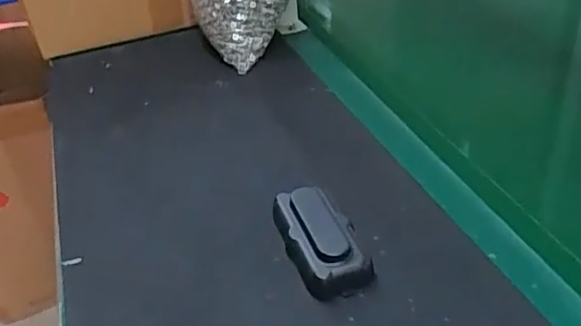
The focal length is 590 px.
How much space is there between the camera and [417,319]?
39.8 centimetres

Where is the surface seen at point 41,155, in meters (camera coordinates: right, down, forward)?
(-0.483, -0.014, 1.150)

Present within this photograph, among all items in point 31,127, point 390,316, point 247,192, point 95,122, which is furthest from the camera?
point 31,127

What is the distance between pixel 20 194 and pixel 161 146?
0.69 m

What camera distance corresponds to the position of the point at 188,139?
2.129 ft

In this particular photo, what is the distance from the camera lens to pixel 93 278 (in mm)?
463

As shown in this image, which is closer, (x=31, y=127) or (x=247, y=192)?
(x=247, y=192)

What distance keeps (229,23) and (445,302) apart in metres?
0.45

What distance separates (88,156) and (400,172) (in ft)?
1.05

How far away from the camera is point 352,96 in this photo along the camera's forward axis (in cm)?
67.7

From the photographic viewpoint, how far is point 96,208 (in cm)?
53.7

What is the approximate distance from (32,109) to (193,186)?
25.35 inches

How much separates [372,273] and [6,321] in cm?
129.1

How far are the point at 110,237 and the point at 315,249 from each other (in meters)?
0.19

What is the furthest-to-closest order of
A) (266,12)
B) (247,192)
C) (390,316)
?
(266,12)
(247,192)
(390,316)

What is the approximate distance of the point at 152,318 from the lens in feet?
1.38

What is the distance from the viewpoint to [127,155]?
62.5 centimetres

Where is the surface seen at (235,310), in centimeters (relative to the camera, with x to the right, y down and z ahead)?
(-4.0, 10.5, 42.2)

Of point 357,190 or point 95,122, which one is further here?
point 95,122

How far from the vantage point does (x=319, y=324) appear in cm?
40.1

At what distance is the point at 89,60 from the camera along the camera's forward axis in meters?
0.80

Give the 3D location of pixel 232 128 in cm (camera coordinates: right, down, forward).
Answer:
(-6.5, -3.8, 65.4)
